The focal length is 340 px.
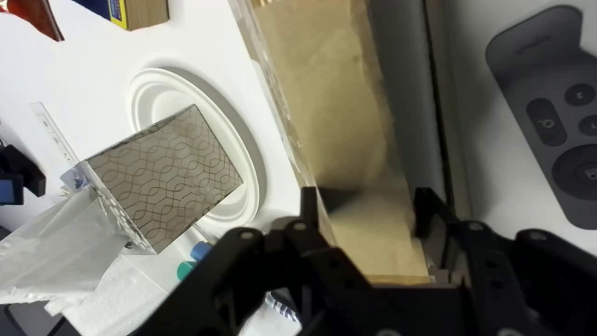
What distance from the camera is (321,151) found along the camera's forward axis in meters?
0.15

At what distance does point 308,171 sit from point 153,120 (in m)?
0.38

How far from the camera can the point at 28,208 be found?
143.8 cm

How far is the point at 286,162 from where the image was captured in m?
0.36

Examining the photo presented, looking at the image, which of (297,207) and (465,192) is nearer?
(465,192)

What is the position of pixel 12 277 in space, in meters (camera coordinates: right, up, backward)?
(-0.254, -0.096, -0.302)

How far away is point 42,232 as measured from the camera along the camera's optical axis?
30.8 cm

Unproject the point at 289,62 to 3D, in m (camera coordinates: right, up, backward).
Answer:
(-0.005, 0.043, -0.137)

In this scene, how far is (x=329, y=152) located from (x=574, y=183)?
16.9cm

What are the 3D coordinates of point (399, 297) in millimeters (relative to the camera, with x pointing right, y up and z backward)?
(26, -34, -91)

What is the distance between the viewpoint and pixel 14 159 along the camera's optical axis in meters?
0.98

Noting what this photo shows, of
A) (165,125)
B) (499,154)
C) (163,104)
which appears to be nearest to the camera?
(499,154)

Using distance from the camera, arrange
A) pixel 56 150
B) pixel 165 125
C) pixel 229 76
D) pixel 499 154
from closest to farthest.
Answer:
pixel 499 154
pixel 229 76
pixel 165 125
pixel 56 150

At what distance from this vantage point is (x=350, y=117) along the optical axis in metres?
0.14

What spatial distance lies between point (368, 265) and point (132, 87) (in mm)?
378

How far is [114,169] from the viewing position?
32.2cm

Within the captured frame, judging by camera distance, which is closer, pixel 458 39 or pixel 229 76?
pixel 458 39

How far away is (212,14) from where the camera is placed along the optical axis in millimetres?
311

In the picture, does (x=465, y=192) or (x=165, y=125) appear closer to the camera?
(x=465, y=192)

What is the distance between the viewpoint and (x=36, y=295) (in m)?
0.30

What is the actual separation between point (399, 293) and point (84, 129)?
692mm

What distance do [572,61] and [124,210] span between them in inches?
13.97

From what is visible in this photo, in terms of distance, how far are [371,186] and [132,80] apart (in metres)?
0.37
